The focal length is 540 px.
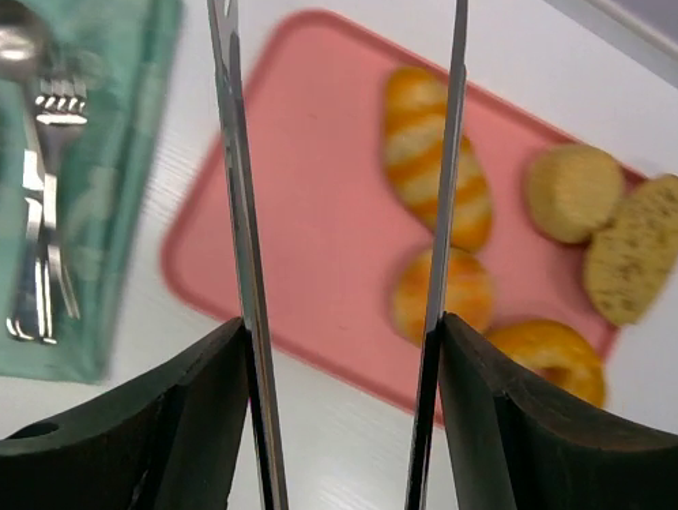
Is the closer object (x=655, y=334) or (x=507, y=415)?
(x=507, y=415)

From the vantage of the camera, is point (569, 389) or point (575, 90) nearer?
point (569, 389)

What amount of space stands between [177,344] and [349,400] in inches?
4.74

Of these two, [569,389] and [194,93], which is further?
[194,93]

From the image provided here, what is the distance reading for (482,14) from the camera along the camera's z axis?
0.379 m

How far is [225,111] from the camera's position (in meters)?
0.367

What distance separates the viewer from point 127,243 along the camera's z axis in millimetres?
360

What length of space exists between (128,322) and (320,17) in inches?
9.59

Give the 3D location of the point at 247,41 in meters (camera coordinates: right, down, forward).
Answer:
(-0.063, -0.146, 0.371)

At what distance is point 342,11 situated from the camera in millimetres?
375

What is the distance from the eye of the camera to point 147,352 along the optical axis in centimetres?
36.1

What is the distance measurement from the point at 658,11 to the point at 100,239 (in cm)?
41.6

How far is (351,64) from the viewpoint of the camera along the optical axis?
37.1cm

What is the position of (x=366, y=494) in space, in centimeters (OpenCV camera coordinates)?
(1.9, 16.1, 36.2)

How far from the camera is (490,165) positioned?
37.2 centimetres

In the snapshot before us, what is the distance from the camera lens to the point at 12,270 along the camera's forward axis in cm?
35.6

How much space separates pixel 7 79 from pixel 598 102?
15.97 inches

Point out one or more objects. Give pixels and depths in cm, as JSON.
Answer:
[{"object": "long golden ribbed roll", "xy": [432, 168], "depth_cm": 33.8}, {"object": "small round bun", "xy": [471, 291], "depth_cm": 33.2}, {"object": "pink tray", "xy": [308, 195], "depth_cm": 36.8}]
